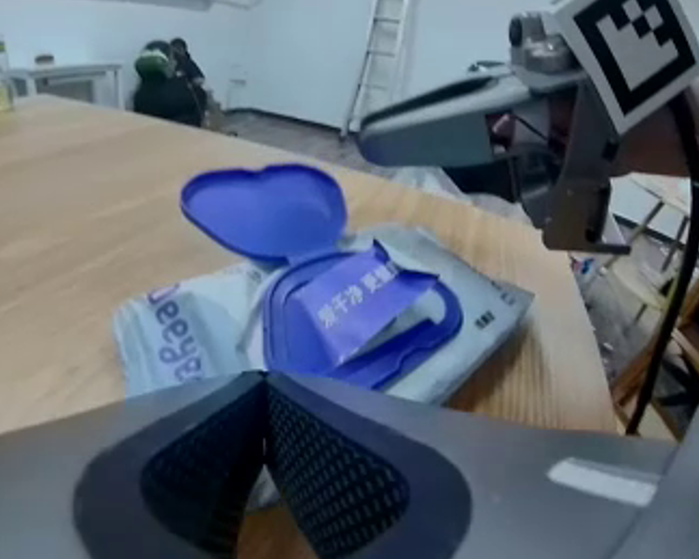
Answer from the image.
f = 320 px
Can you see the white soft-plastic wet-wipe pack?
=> Yep
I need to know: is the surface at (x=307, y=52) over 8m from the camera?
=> Nope
